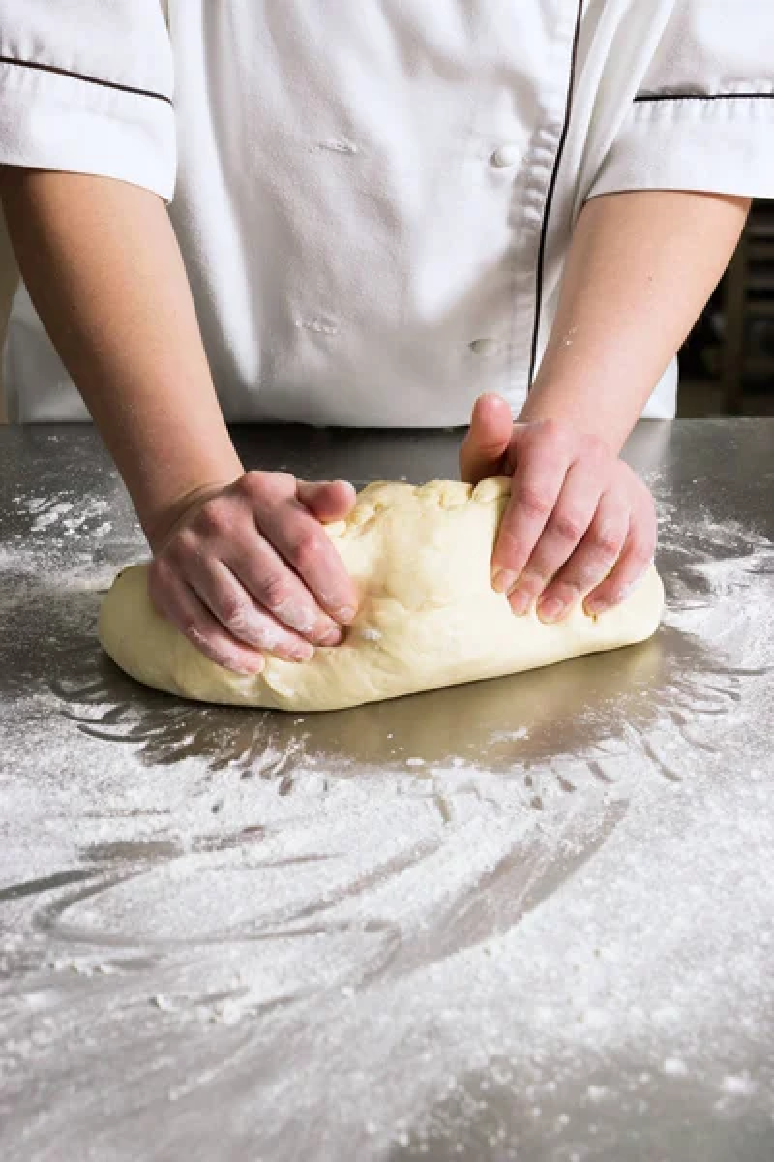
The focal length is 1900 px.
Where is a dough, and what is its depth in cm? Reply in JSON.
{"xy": [393, 614], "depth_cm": 100.2}
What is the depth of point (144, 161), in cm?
110.6
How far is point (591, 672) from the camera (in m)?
1.050
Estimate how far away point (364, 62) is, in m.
1.187
